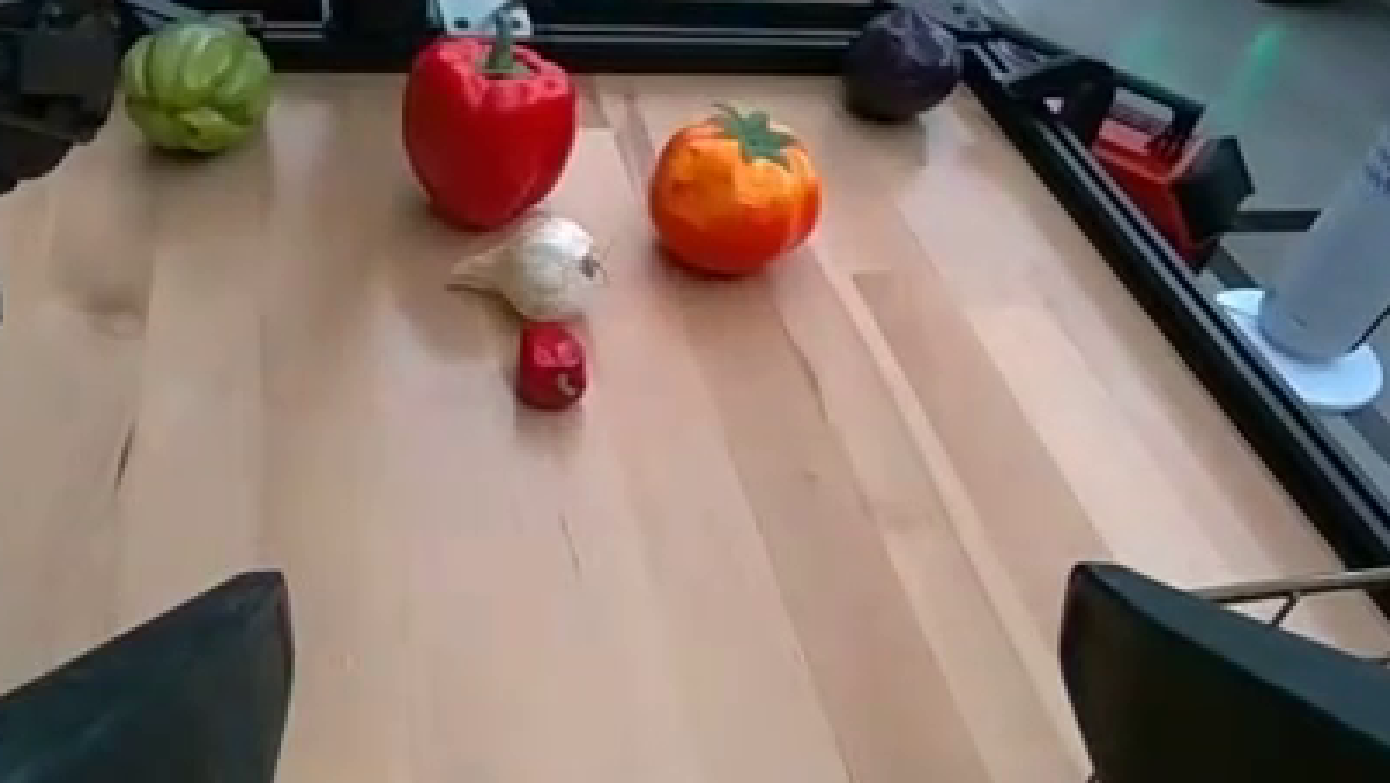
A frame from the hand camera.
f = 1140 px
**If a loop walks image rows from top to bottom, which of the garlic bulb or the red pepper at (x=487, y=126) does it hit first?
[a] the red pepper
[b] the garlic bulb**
[a]

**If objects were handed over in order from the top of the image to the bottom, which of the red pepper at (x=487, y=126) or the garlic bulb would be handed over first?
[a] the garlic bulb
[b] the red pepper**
[b]

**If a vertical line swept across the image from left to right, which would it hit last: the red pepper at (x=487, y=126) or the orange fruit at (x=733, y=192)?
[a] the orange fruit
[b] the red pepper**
[a]

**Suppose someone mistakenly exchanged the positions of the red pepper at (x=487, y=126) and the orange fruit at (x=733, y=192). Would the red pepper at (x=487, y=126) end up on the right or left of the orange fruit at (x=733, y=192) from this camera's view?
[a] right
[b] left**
[a]

